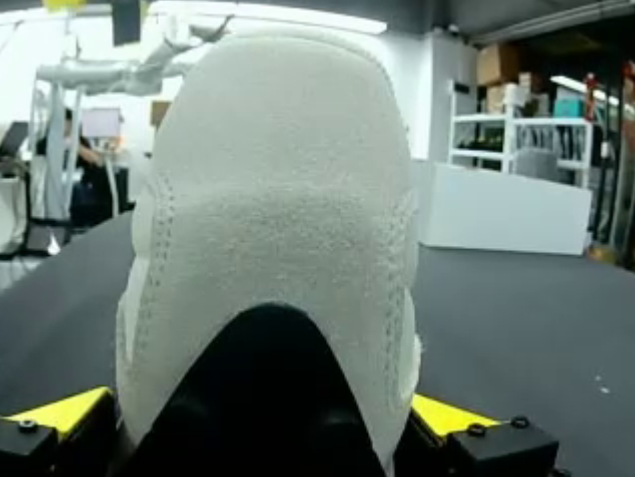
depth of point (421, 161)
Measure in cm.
52.4
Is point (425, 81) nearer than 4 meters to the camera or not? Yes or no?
No.
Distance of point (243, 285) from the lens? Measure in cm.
7.2
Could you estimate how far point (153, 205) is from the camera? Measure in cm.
7.5
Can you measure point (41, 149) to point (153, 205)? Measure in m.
2.287
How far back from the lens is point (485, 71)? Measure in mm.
4670
